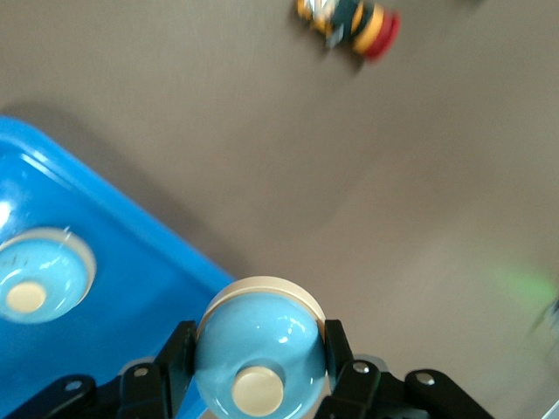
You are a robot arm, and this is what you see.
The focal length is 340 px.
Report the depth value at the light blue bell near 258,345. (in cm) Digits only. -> 13.1
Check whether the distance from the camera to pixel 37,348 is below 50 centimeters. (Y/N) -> Y
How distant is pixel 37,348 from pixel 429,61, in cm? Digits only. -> 41.3
